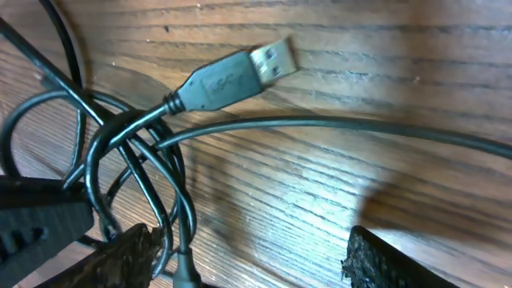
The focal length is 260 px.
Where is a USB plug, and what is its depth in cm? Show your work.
Position in the image: (232, 76)
Opposite edges: (165, 105), (292, 55)
Size in pixels = sqrt((292 - 165)**2 + (105 - 55)**2) = 136 px
True size ~ 4.9 cm
Distance = focal length * true size / size in pixels = 260 * 4.9 / 136 = 9.4 cm
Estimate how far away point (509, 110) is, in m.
0.071
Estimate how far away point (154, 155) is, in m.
0.109
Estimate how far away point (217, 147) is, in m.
0.122
